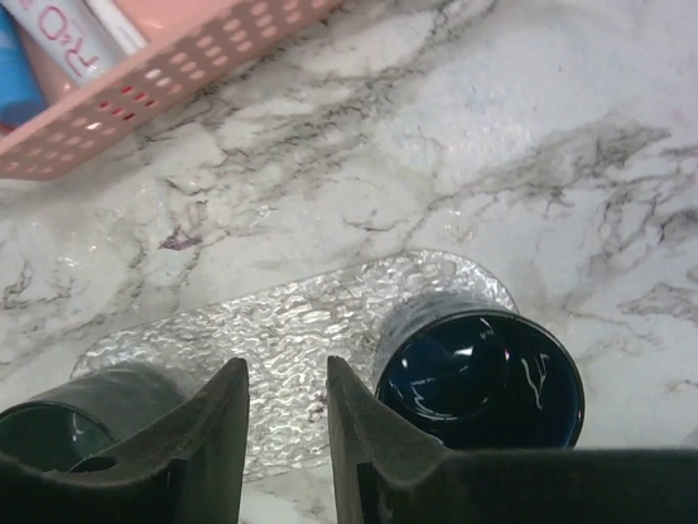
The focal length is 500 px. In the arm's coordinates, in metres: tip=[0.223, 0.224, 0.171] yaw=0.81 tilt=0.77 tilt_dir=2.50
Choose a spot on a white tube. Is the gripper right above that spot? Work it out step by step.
White tube: at (63, 25)
Going straight down, the gripper lands at: (328, 311)
Error right in the image ≈ -0.135 m
Error up in the image ≈ 0.158 m
Image right, in the arm's axes = (cos(yaw), sin(yaw)) = (cos(0.81), sin(0.81)) = (0.689, 0.724)
Image up, in the arm's axes = (-sin(yaw), cos(yaw)) = (-0.724, 0.689)
Move = error right × image right + error up × image up = -0.135 × (0.689, 0.724) + 0.158 × (-0.724, 0.689) = (-0.207, 0.011) m
Goal = tip + move = (0.223, 0.224) + (-0.207, 0.011) = (0.016, 0.235) m
Length of the move = √((-0.207)² + 0.011²) = 0.207 m
Lined up (within 0.02 m)? 0.207 ≥ 0.02, so no
